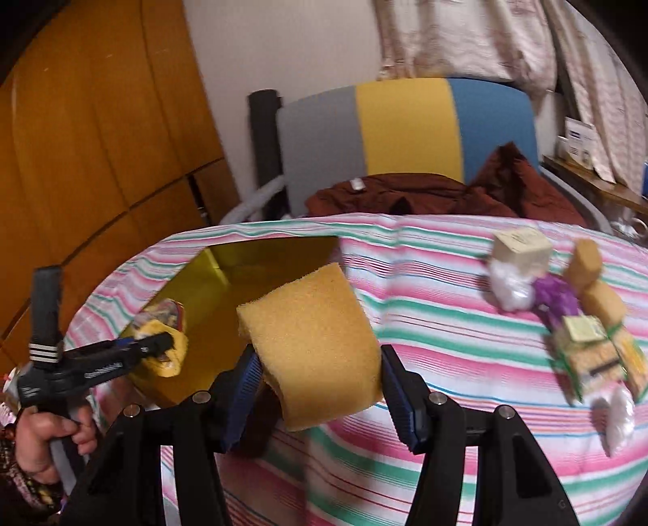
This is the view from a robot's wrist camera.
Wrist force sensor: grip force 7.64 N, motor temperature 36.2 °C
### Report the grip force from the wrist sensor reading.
The grip force is 7.64 N.

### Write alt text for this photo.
A black gripper holds a yellowish block beside a gold container on a striped cloth, with a person's hand on another gripper at the left.

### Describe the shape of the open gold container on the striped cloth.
It is a rectangular, box-like container with an open top.

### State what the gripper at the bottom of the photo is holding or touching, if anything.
The gripper is holding a yellowish, sponge-like block between its two black jaws.

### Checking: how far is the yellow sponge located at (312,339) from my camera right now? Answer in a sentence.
From the lens, the yellow sponge located at (312,339) is about 10.9 cm away.

